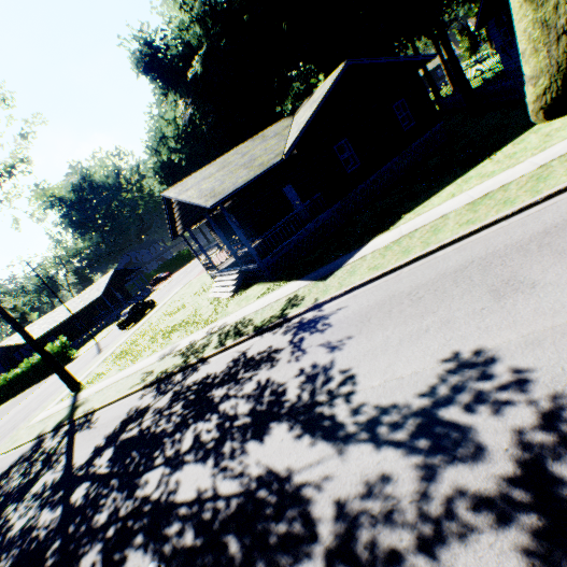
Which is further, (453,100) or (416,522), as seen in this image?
(453,100)

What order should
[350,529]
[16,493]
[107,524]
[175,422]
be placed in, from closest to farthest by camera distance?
[350,529] < [107,524] < [175,422] < [16,493]

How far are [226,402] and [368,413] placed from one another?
4249mm

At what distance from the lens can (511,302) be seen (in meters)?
5.91

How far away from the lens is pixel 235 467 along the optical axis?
20.6 ft

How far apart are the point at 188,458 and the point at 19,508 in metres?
7.58

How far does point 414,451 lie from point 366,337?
3185 millimetres

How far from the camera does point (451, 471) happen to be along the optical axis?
405 centimetres

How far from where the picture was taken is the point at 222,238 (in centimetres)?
1802

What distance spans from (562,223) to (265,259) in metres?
11.2

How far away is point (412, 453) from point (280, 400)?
331 centimetres

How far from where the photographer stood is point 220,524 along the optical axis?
5.31m

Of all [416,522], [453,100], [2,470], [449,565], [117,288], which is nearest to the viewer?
[449,565]

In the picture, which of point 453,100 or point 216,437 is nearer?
point 216,437

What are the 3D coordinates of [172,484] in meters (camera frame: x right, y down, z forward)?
(-2.28, 4.11, 6.92)

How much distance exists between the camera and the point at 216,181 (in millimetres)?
17096

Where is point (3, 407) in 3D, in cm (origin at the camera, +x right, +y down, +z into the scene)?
(-3320, 1465, 3943)

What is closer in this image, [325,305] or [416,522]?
[416,522]

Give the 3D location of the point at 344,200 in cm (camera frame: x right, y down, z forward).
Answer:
(322, -441, 1850)

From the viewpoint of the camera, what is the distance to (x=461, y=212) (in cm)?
1023

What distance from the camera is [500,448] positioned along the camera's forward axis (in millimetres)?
3971

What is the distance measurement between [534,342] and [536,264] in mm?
2162

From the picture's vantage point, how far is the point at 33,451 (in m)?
15.2
